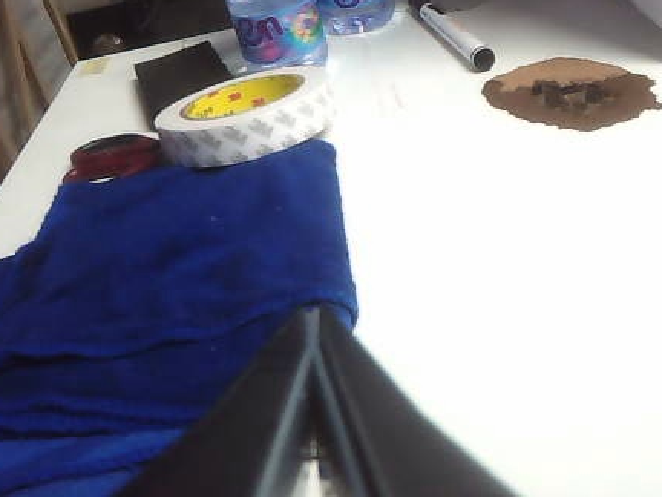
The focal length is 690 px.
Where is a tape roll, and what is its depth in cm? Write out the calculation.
Position in the image: (247, 117)
Endpoints: (161, 143), (330, 93)
Size in the image = √((330 − 161)² + (143 − 93)²) = 176 px
True size ≈ 10.8 cm
Depth = focal length × true size ÷ size in the image = 690 × 10.8 ÷ 176 = 42.3 cm
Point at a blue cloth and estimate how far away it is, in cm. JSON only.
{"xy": [80, 347], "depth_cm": 29.7}
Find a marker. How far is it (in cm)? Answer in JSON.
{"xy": [478, 55], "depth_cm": 47.0}
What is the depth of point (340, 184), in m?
0.389
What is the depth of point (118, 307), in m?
0.314
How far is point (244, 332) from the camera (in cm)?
28.9
